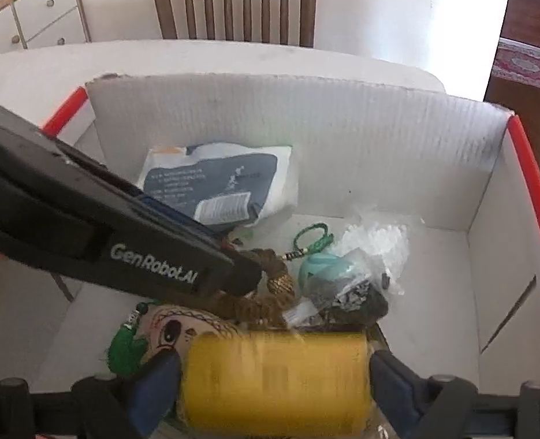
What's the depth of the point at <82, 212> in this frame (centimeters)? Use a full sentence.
In this image, the depth of the point at <82, 212> is roughly 9.0 cm.

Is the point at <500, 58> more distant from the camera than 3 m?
No.

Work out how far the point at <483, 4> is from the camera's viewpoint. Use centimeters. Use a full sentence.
The camera sees the point at <483, 4> at a depth of 96.8 cm.

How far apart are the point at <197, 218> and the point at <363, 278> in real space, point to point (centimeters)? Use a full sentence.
The distance separating the point at <197, 218> and the point at <363, 278> is roughly 9.4 cm.

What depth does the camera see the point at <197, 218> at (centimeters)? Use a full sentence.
The range from the camera to the point at <197, 218> is 23.2 cm.

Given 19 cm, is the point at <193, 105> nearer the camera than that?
No.

